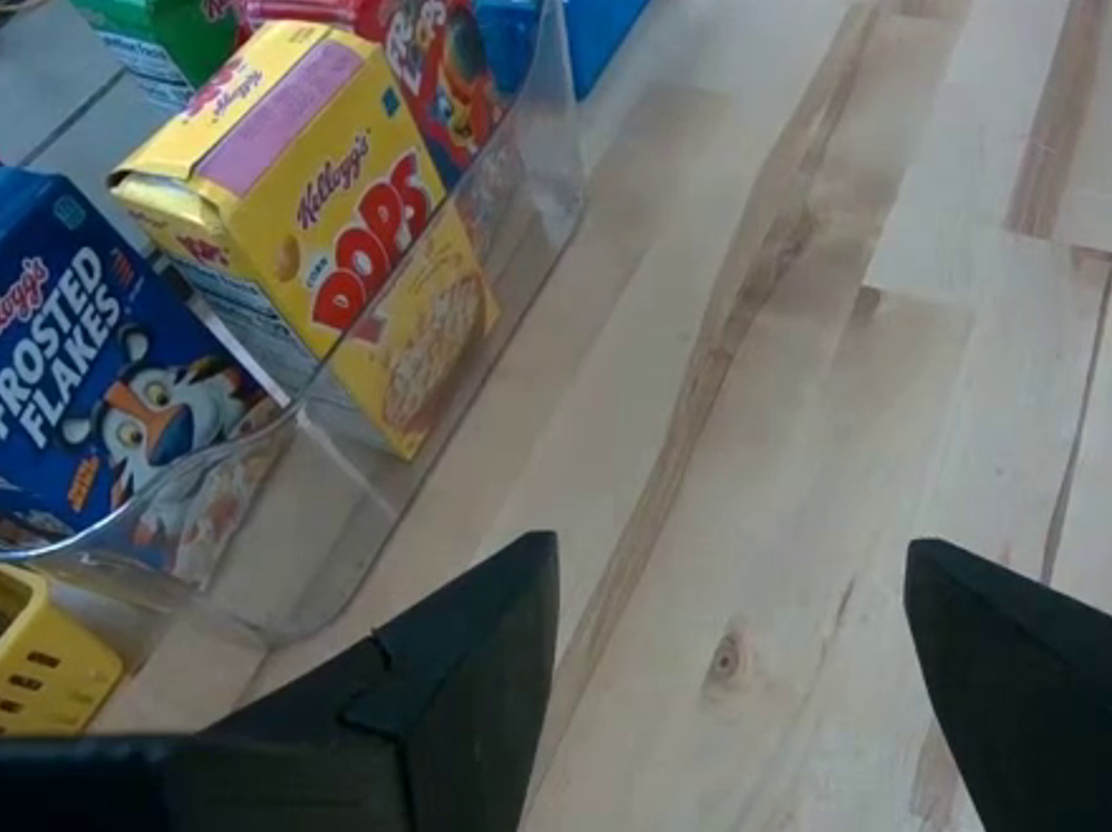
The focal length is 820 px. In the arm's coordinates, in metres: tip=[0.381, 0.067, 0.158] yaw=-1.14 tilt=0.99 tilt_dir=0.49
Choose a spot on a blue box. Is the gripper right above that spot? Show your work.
Blue box: at (44, 379)
Spot straight below the gripper: (746, 807)
Offset right in the picture ≈ -0.180 m
Offset up in the picture ≈ 0.086 m
Picture right, in the arm's axes = (cos(yaw), sin(yaw)) = (cos(-1.14), sin(-1.14)) = (0.418, -0.909)
Picture up, in the arm's axes = (-sin(yaw), cos(yaw)) = (0.909, 0.418)
Move = offset right × picture right + offset up × picture up = -0.180 × (0.418, -0.909) + 0.086 × (0.909, 0.418) = (0.003, 0.200) m
Goal = tip + move = (0.381, 0.067) + (0.003, 0.200) = (0.384, 0.267) m
Distance to move = √(0.003² + 0.200²) = 0.200 m
Lined up (within 0.02 m)? 0.200 ≥ 0.02, so no
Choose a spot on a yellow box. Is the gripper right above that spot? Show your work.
Yellow box: at (281, 190)
Spot straight below the gripper: (746, 807)
Offset right in the picture ≈ -0.110 m
Offset up in the picture ≈ 0.121 m
Picture right, in the arm's axes = (cos(yaw), sin(yaw)) = (cos(-1.14), sin(-1.14)) = (0.418, -0.909)
Picture up, in the arm's axes = (-sin(yaw), cos(yaw)) = (0.909, 0.418)
Move = offset right × picture right + offset up × picture up = -0.110 × (0.418, -0.909) + 0.121 × (0.909, 0.418) = (0.064, 0.151) m
Goal = tip + move = (0.381, 0.067) + (0.064, 0.151) = (0.445, 0.218) m
Distance to move = √(0.064² + 0.151²) = 0.164 m
Lined up (within 0.02 m)? 0.164 ≥ 0.02, so no
